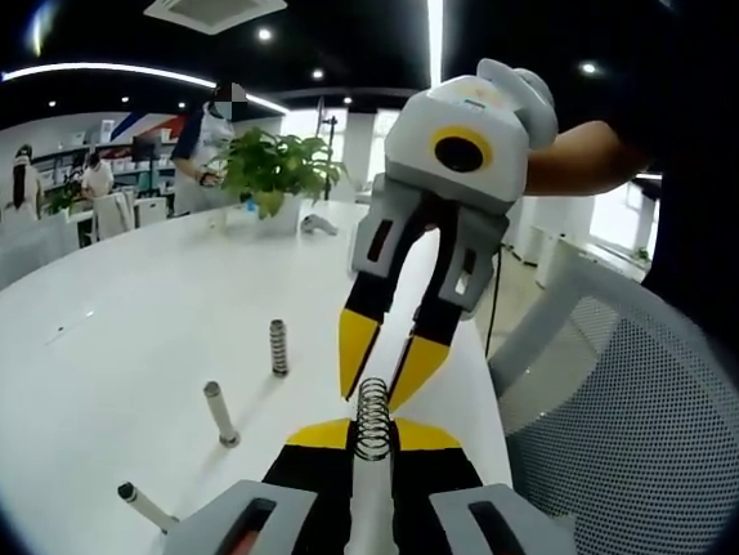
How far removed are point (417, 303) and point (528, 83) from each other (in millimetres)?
367

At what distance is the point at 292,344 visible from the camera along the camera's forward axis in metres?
0.290

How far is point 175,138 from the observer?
3.372 meters

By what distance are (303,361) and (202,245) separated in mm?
553

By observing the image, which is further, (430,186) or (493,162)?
(430,186)

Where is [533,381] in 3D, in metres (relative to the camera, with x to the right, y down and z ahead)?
(0.183, 0.114, 0.247)

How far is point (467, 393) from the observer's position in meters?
0.241

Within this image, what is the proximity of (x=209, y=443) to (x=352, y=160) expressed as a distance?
503.9 cm

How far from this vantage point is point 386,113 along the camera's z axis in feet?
14.146

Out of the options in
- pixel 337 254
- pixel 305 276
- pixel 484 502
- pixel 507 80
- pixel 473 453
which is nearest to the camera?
pixel 484 502

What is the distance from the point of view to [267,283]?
1.439 feet

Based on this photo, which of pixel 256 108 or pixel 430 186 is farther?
pixel 256 108

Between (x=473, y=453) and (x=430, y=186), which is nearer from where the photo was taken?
(x=430, y=186)

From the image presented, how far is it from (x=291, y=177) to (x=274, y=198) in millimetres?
77

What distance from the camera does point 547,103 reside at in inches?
3.57

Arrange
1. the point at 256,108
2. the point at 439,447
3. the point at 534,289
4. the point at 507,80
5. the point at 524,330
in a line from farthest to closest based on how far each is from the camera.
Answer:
the point at 256,108, the point at 534,289, the point at 524,330, the point at 507,80, the point at 439,447

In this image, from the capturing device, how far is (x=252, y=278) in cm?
45.3

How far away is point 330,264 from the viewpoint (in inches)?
22.15

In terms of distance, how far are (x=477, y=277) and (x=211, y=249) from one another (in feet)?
2.135

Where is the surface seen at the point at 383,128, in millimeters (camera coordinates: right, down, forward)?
(221, -2709, 4400)

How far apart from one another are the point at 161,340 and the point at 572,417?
1.464 feet

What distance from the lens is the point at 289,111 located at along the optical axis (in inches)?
174.08

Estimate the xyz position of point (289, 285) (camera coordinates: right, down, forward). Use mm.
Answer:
(-136, 12, 445)
